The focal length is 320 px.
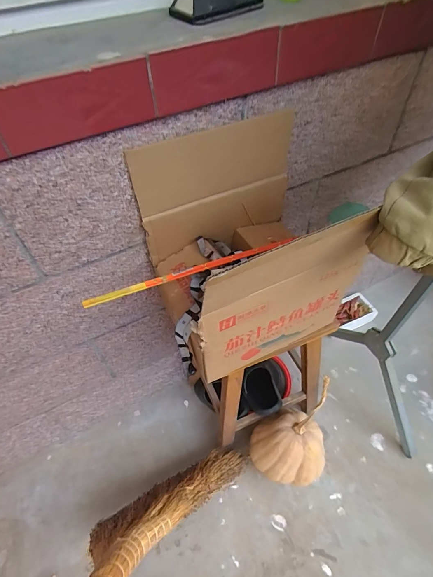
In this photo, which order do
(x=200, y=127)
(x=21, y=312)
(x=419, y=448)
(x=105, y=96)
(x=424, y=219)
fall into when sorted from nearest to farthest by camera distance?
(x=424, y=219), (x=105, y=96), (x=200, y=127), (x=21, y=312), (x=419, y=448)

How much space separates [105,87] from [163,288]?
0.320m

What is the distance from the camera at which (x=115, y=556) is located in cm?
45.0

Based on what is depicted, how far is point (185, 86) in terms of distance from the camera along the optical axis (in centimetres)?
45.0

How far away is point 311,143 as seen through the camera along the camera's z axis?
0.635 m

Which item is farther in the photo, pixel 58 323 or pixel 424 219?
pixel 58 323

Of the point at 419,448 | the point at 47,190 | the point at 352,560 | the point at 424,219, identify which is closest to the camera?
the point at 424,219

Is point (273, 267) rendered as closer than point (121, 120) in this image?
Yes

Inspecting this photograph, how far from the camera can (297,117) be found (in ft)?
1.914

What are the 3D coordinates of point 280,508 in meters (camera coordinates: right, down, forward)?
(0.172, 0.597, 0.816)

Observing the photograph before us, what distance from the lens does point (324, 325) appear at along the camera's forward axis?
66.2 cm

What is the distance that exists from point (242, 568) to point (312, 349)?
565mm

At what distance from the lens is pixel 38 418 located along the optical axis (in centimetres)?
80.5

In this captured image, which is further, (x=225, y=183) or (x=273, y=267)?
(x=225, y=183)

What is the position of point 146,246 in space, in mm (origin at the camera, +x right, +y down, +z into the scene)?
(-134, -77, 612)

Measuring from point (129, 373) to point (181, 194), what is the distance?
53.5cm

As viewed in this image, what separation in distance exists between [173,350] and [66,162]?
0.571 metres

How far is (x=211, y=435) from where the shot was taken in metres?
0.910

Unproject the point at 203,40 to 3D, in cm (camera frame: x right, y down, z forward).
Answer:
(-1.7, -31.8, 43.2)

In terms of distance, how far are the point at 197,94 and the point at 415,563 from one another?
3.578ft

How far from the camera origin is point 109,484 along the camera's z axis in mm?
861

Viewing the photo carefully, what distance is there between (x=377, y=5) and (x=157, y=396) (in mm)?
1024

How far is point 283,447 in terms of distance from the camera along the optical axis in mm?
707
